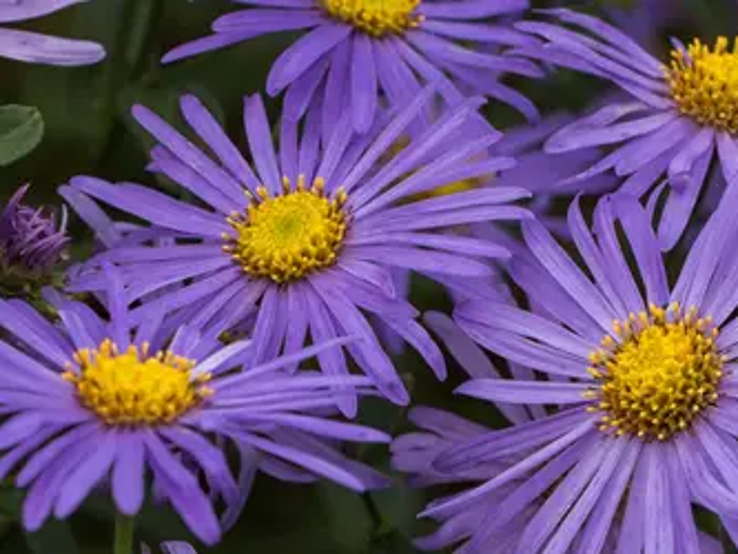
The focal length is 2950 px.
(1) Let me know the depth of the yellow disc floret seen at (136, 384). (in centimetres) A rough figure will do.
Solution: 25 centimetres
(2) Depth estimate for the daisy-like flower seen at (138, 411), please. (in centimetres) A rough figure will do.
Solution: 25 centimetres
